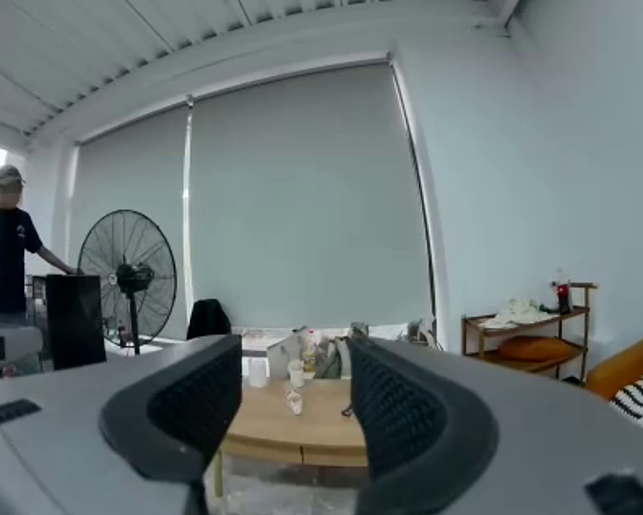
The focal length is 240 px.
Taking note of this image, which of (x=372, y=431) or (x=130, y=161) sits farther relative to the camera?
(x=130, y=161)

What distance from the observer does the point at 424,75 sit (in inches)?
52.75

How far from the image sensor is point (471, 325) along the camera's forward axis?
4.048 feet

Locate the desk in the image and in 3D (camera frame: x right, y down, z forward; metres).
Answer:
(281, 431), at (-0.133, 0.654, 0.834)

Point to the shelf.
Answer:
(525, 333)

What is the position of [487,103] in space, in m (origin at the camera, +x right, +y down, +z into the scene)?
(1.149, -0.982, 1.301)

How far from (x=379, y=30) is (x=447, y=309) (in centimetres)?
197.2

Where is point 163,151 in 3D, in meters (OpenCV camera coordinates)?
(-1.384, -0.900, 1.756)

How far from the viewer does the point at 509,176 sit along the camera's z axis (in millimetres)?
1300

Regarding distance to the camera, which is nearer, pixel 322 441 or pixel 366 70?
pixel 322 441

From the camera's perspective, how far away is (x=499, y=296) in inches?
51.78

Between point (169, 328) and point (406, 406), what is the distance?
7.031ft

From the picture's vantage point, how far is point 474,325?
1182 mm

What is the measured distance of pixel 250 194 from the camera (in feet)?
5.48

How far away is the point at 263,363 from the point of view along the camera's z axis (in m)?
1.22

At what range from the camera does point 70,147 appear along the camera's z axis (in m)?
1.84

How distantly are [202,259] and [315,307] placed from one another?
0.91 m

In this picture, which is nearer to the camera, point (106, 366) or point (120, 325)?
point (106, 366)

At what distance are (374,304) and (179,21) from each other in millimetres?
2524
